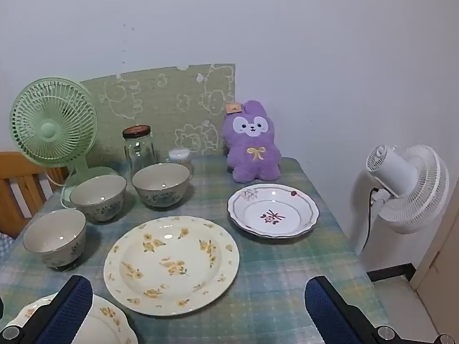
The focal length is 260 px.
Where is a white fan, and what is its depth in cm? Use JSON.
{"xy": [412, 176], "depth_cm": 53.3}
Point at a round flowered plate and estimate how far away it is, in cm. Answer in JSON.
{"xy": [171, 265], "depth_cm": 39.9}
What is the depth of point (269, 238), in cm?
44.0
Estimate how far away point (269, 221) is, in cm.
47.3
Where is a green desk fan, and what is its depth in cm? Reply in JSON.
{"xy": [52, 114], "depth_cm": 44.2}
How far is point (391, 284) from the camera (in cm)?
105.2
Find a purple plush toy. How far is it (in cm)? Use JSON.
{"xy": [254, 155], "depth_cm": 59.2}
